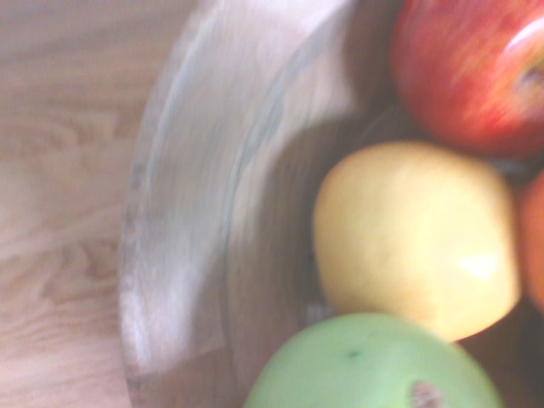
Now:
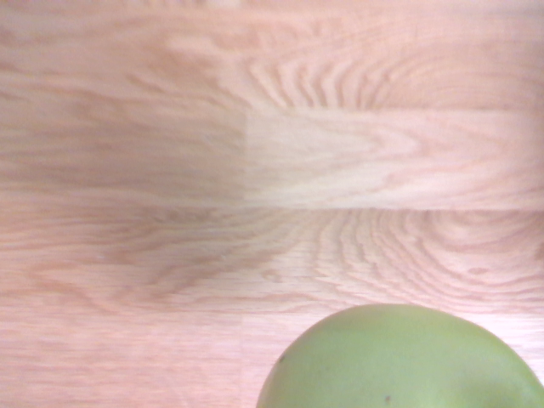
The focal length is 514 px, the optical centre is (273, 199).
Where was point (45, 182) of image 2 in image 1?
out of view
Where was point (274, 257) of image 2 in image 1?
out of view
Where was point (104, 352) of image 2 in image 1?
out of view
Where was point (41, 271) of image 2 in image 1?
out of view
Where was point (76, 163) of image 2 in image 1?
out of view
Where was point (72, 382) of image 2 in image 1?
out of view
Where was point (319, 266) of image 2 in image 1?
out of view
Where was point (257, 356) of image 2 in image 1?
out of view
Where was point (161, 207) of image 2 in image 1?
out of view
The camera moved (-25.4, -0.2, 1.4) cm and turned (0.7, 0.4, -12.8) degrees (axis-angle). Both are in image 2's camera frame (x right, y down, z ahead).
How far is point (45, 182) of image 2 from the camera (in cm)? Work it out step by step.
Match in image 1: out of view, so can't triangulate
Estimated depth: about 24.9 cm
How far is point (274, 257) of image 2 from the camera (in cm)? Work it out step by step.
Match in image 1: out of view, so can't triangulate
Estimated depth: about 25.5 cm
